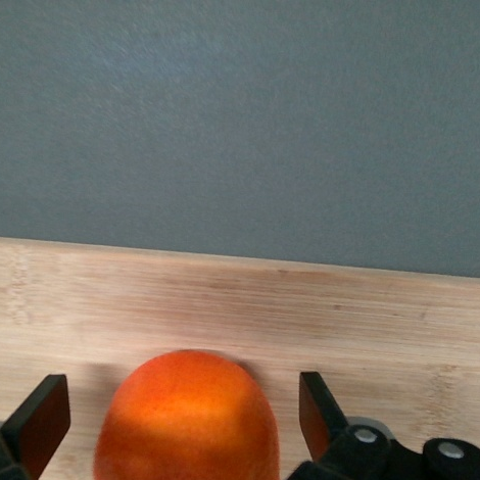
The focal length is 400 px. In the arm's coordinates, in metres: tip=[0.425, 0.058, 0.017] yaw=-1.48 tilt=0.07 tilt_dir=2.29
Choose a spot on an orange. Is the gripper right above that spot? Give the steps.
Orange: pixel (190, 421)
Going straight down, the gripper lands at: (185, 399)
Offset right in the picture ≈ 0.006 m
Offset up in the picture ≈ 0.011 m (as if seen from straight overhead; perspective puts the point's pixel below the landing spot)
Picture right, in the arm's axes = (cos(yaw), sin(yaw)) = (cos(-1.48), sin(-1.48)) = (0.091, -0.996)
Picture up, in the arm's axes = (-sin(yaw), cos(yaw)) = (0.996, 0.091)
Move = offset right * picture right + offset up * picture up = 0.006 * (0.091, -0.996) + 0.011 * (0.996, 0.091) = (0.012, -0.005) m
Goal = tip + move = (0.425, 0.058) + (0.012, -0.005) = (0.437, 0.053) m
Length of the move = sqrt(0.012^2 + (-0.005)^2) = 0.013 m
Lined up (within 0.02 m)? 0.013 < 0.02, so yes
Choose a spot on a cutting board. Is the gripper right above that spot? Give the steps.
Cutting board: pixel (422, 352)
Going straight down, the gripper lands at: (185, 399)
Offset right in the picture ≈ 0.099 m
Offset up in the picture ≈ 0.017 m
Picture right, in the arm's axes = (cos(yaw), sin(yaw)) = (cos(-1.48), sin(-1.48)) = (0.091, -0.996)
Picture up, in the arm's axes = (-sin(yaw), cos(yaw)) = (0.996, 0.091)
Move = offset right * picture right + offset up * picture up = 0.099 * (0.091, -0.996) + 0.017 * (0.996, 0.091) = (0.026, -0.097) m
Goal = tip + move = (0.425, 0.058) + (0.026, -0.097) = (0.451, -0.039) m
Length of the move = sqrt(0.026^2 + (-0.097)^2) = 0.100 m
Lined up (within 0.02 m)? 0.100 >= 0.02, so no
